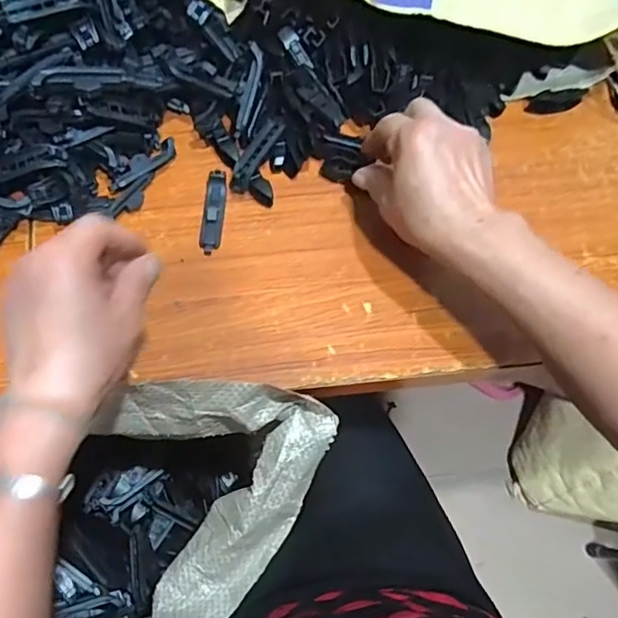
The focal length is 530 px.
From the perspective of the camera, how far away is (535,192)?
0.526 meters

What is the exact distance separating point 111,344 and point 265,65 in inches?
12.91

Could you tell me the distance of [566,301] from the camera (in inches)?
14.27

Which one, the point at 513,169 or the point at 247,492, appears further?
the point at 513,169

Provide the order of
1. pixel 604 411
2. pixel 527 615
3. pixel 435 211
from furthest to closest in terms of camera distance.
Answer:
1. pixel 527 615
2. pixel 435 211
3. pixel 604 411

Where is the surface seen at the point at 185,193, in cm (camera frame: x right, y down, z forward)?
(-11.4, -9.9, 48.7)

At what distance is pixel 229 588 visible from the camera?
0.359 m

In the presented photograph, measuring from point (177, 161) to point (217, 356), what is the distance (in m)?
0.197

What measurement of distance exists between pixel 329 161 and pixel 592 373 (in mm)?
279

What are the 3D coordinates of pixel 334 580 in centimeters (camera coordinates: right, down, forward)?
(2.2, 23.6, 43.6)

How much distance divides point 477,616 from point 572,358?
0.743 feet

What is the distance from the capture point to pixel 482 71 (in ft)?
1.858

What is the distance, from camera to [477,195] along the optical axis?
40.4cm

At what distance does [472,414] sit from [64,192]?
99.8cm

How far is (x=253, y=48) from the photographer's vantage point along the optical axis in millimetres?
500

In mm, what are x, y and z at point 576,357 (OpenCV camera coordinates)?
(161, 35, 359)

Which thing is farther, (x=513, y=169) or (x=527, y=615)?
(x=527, y=615)

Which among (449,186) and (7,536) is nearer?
(7,536)

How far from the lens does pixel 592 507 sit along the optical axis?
0.912 meters

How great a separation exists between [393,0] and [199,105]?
18.5 centimetres

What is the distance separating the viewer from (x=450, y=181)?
0.403m

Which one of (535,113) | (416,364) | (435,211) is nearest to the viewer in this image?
(435,211)

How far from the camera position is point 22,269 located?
268 millimetres
